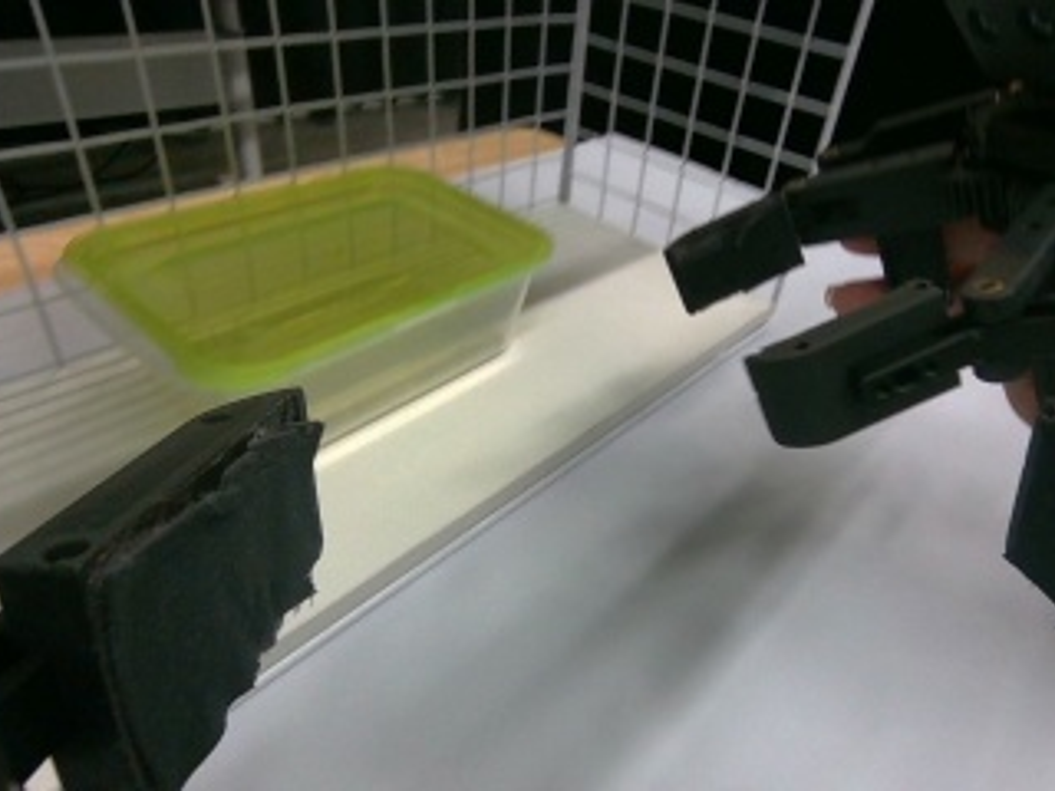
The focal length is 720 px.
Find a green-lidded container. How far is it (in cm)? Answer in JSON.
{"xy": [337, 285], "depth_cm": 31.8}
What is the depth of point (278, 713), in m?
0.19
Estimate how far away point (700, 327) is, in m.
0.36
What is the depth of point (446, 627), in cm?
21.9
